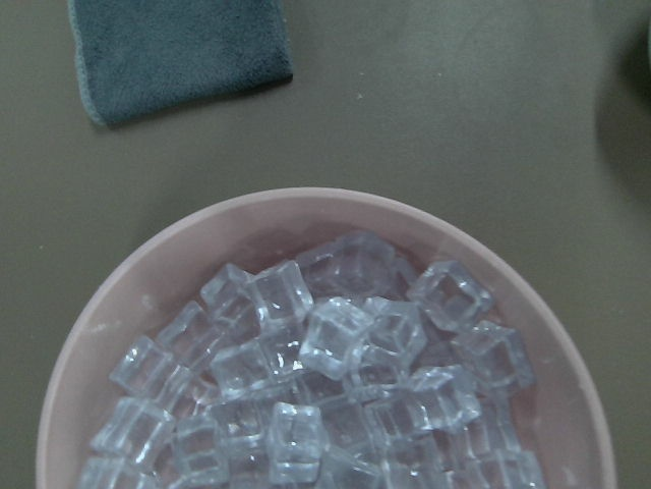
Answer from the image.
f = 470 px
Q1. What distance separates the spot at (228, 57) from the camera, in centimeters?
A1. around 26.9 centimeters

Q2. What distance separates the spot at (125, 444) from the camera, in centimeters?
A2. around 20.0 centimeters

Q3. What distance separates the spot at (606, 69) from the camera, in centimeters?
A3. around 25.8 centimeters

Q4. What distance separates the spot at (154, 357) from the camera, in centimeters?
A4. around 21.1 centimeters

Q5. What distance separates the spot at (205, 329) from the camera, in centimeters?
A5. around 22.4 centimeters

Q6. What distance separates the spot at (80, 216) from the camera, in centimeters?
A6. around 28.3 centimeters

